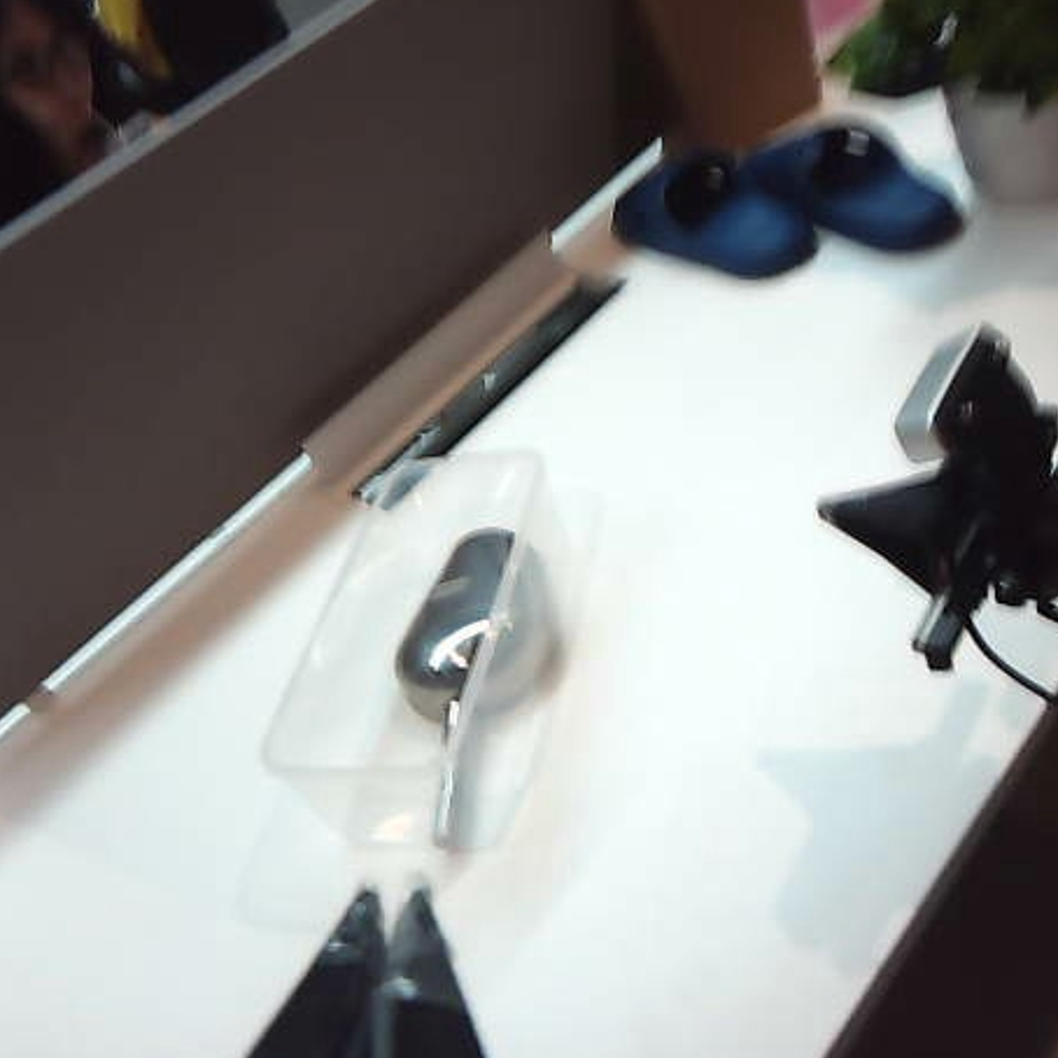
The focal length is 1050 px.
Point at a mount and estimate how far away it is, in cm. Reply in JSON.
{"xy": [979, 476], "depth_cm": 50.7}
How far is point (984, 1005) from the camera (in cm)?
52.4
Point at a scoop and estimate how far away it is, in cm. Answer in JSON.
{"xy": [474, 621], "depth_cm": 75.5}
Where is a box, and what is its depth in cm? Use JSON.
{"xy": [325, 723], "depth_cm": 79.3}
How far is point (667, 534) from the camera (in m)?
0.836
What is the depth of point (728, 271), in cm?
108.7
